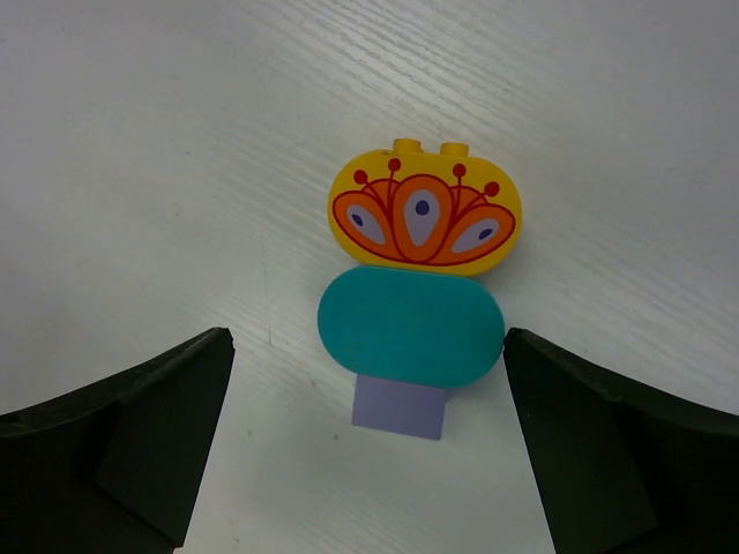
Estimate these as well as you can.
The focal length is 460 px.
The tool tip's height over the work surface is 4 cm.
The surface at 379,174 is 3 cm above the work surface.
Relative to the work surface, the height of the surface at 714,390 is 0 cm.
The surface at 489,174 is 3 cm above the work surface.
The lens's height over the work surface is 18 cm.
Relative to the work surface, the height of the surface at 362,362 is 3 cm.
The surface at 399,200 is 3 cm above the work surface.
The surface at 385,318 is 3 cm above the work surface.
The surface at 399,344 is 3 cm above the work surface.
